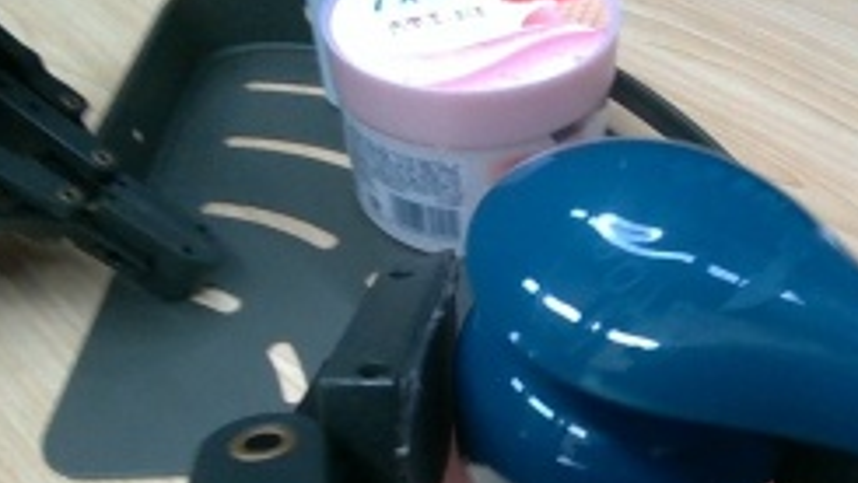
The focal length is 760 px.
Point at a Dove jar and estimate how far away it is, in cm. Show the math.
Position in the image: (471, 29)
Edge pixels: (344, 121), (614, 61)
Size in the image = sqrt((614 - 344)^2 + (121 - 61)^2) = 277 px
True size: about 8.7 cm
Distance from the camera = focal length * true size / size in the image = 760 * 8.7 / 277 = 23.9 cm
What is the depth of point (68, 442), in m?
0.217
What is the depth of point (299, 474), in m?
0.062
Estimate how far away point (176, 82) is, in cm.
31.8
